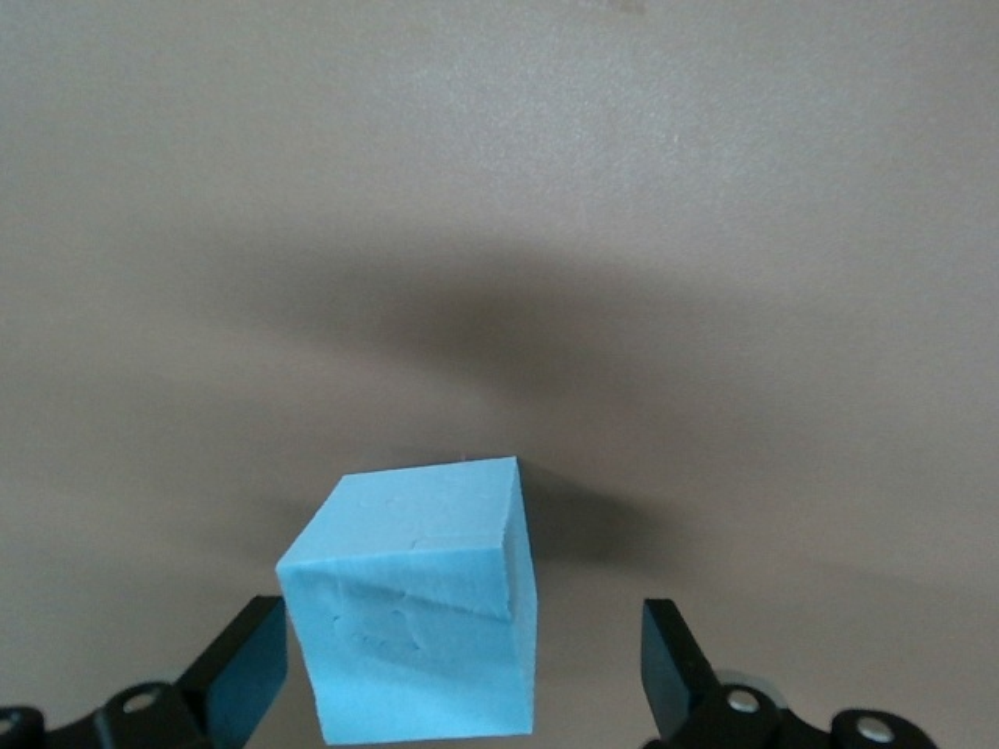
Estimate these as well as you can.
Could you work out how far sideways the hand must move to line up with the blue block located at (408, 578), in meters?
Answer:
left: 0.013 m
